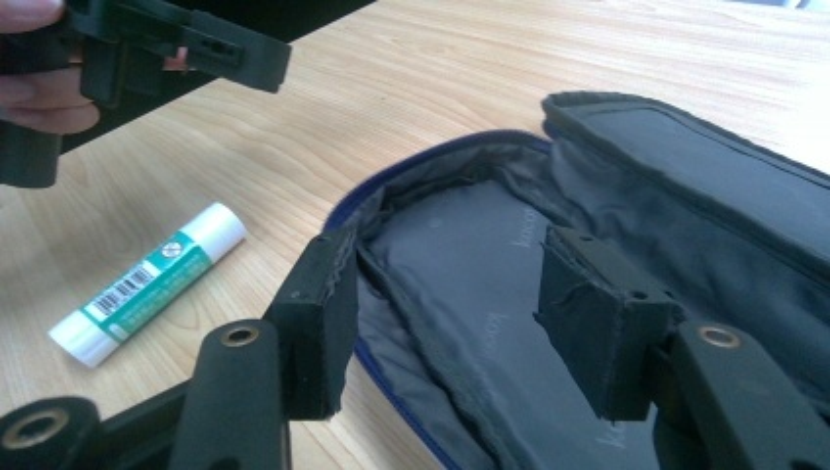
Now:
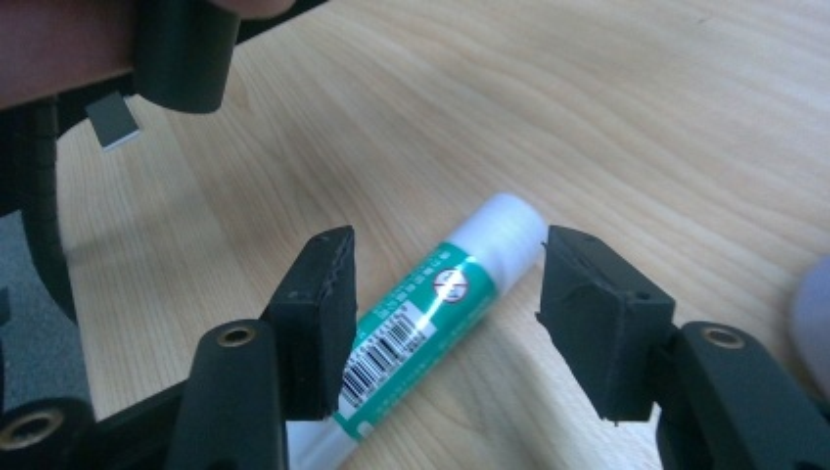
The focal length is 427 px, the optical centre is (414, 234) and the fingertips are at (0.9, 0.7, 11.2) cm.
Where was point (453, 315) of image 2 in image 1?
[172, 265]
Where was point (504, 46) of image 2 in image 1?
[266, 125]
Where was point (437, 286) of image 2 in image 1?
[164, 251]
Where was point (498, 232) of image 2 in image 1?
[209, 223]
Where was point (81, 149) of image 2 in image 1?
out of view
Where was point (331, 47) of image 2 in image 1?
[153, 138]
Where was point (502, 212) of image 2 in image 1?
[214, 213]
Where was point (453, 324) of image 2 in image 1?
[173, 269]
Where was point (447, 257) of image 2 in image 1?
[173, 237]
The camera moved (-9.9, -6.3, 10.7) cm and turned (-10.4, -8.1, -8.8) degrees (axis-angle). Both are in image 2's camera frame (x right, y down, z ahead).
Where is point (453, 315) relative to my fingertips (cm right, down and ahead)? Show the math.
In image 1: (172, 265)
Lens distortion: small
With the camera's turn undone = (172, 265) rotated by (10.4, 8.1, 8.8) degrees = (248, 157)
Shift in x = 248 - 453 = -205 px
Pixels from centre = 248 - 414 = -166 px
Depth = (focal length · move right - pixels from centre · move ahead) / shift = (427 · (-9.9) - (-166) · 10.7) / (-205) = (-4227.3 - (-1776.2)) / (-205) = -2451.1 / (-205) = 12.0 cm
Right of the camera = (x - centre x) · depth / focal length = (453 - 414) · 12.0 / 427 = 1.1 cm
Down from the camera = (y - centre y) · depth / focal length = (315 - 234) · 12.0 / 427 = 2.3 cm
Offset = (right, down, depth) - fingertips = (1.1, 2.3, 12.0) - (0.9, 0.7, 11.2) = (0.2, 1.6, 0.8) cm
Would closing now pinch that exact spot? maybe
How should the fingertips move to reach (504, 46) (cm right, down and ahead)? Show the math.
In image 1: (266, 125)
Lens distortion: small
With the camera's turn undone = (266, 125) rotated by (10.4, 8.1, 8.8) degrees = (348, 25)
Shift in x = 348 - 504 = -156 px
Pixels from centre = 348 - 414 = -66 px
Depth = (focal length · move right - pixels from centre · move ahead) / shift = (427 · (-9.9) - (-66) · 10.7) / (-156) = (-4227.3 - (-706.2)) / (-156) = -3521.1 / (-156) = 22.6 cm
Right of the camera = (x - centre x) · depth / focal length = (504 - 414) · 22.6 / 427 = 4.8 cm
Down from the camera = (y - centre y) · depth / focal length = (46 - 234) · 22.6 / 427 = -10.0 cm
Offset = (right, down, depth) - fingertips = (4.8, -10.0, 22.6) - (0.9, 0.7, 11.2) = (3.9, -10.7, 11.4) cm
Would closing now pinch that exact spot? no
